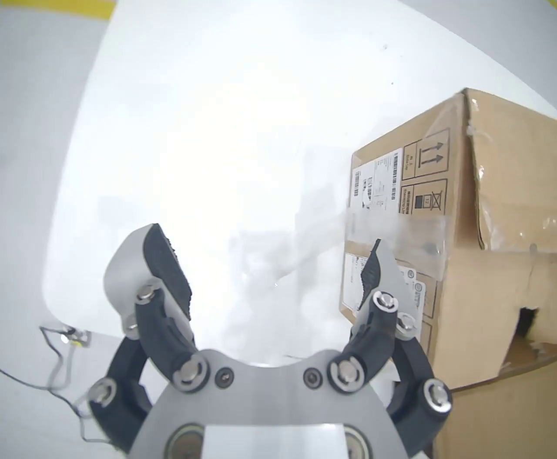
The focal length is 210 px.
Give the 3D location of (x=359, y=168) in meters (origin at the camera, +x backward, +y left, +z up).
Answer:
(-0.273, -0.118, 0.082)

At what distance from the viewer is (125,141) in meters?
0.251

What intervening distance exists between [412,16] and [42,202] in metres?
1.205

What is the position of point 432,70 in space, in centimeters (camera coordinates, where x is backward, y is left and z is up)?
(-30.3, -25.6, 25.4)

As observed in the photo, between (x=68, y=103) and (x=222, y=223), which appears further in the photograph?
(x=68, y=103)

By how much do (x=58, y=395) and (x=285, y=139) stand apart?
4.559ft

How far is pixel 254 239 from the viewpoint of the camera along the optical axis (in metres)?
0.285

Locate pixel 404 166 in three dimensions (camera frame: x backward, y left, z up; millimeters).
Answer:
(-191, -126, 60)

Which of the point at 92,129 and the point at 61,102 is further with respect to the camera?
the point at 61,102

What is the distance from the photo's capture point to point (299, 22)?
269mm

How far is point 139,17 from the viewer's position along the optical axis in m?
0.239

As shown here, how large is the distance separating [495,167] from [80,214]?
41.7cm

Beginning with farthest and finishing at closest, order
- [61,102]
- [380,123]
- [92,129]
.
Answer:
[61,102], [380,123], [92,129]

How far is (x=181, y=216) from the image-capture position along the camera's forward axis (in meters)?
0.269

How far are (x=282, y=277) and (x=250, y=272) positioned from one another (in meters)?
0.046

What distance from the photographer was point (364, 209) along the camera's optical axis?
0.259 metres

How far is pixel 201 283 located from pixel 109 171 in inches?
7.23

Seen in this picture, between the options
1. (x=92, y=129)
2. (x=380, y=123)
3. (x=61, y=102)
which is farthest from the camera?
(x=61, y=102)

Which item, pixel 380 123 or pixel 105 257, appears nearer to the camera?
pixel 105 257

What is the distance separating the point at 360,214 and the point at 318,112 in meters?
0.153

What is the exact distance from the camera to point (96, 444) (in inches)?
32.54

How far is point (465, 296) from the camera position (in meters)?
0.149

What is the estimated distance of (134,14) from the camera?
0.237 m
